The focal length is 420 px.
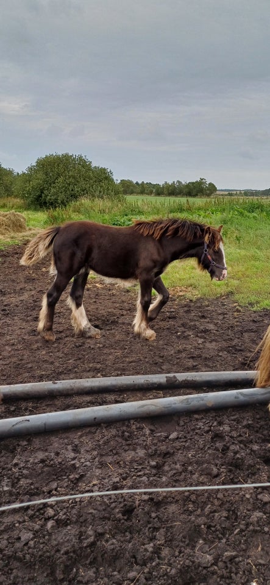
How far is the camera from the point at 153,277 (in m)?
5.52

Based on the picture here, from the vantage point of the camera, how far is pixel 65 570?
84.4 inches

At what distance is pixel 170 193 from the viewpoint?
33.9 m

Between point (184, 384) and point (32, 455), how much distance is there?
1501 mm

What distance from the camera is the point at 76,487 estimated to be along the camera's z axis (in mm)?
2709

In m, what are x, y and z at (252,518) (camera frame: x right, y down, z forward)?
(0.67, 1.30, 2.43)

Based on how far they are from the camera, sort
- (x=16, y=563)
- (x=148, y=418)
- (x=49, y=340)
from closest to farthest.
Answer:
1. (x=16, y=563)
2. (x=148, y=418)
3. (x=49, y=340)

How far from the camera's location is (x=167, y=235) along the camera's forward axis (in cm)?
552

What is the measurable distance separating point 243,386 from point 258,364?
303mm

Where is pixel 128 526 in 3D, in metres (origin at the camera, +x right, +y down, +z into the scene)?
(-0.04, 1.33, 2.39)

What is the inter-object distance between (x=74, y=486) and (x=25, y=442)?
67 cm

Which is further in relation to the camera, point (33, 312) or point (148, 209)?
point (148, 209)

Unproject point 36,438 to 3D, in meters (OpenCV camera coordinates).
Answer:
(-0.76, 1.13, 3.27)

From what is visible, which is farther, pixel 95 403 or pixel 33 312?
pixel 33 312

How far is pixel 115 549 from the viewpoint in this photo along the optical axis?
223cm

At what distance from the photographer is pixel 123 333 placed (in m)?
5.73

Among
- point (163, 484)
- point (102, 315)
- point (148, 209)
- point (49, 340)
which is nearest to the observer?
point (163, 484)

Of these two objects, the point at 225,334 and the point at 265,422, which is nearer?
the point at 265,422

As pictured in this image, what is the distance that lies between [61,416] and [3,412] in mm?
730

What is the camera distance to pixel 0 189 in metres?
35.9

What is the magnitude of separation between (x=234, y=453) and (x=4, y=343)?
3.32 meters

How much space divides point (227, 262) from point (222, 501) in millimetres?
7793

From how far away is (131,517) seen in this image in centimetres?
246
